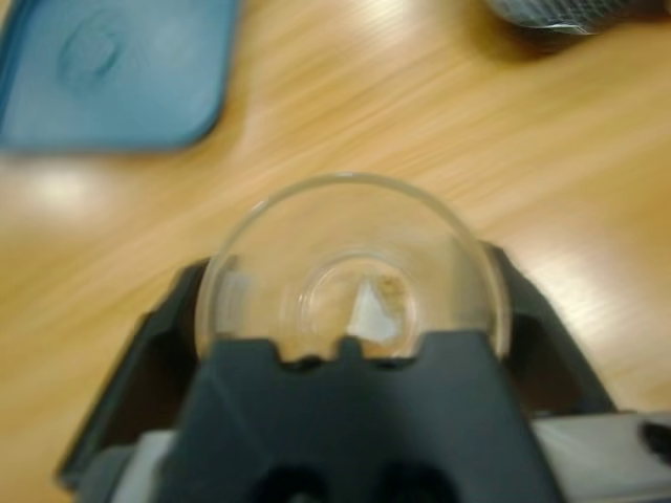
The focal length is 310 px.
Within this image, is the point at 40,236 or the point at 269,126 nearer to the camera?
the point at 269,126

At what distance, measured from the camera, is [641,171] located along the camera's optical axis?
0.530 feet

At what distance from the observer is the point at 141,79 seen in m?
0.228

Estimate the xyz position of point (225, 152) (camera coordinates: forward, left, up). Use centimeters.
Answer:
(21.1, 7.9, 8.1)

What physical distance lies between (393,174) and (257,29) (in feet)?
0.478

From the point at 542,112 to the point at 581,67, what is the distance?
3.5 cm

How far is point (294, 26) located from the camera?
21.1 centimetres

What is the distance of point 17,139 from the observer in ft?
0.813

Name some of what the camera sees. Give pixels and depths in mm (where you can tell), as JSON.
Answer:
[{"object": "tray", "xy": [109, 69], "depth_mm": 236}, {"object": "glass", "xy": [351, 275]}]

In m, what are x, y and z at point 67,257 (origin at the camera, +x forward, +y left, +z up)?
(0.228, 0.204, 0.011)

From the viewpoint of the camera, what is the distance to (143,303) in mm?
212

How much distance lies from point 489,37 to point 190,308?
0.222 meters

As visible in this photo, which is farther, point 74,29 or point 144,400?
point 74,29

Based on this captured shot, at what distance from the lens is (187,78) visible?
0.724 feet

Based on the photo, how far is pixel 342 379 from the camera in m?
0.051

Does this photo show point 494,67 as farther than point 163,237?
No

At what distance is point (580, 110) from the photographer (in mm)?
171

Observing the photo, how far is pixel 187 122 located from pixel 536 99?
222 millimetres
